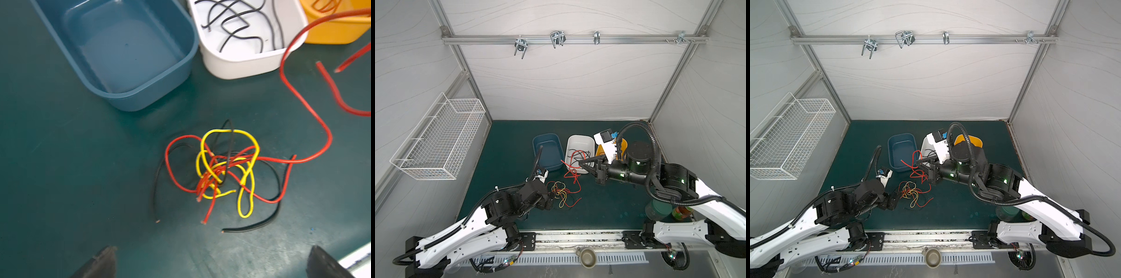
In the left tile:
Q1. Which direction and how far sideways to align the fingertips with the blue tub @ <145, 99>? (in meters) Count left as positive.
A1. 0.086

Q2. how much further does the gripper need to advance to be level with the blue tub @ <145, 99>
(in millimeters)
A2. 215

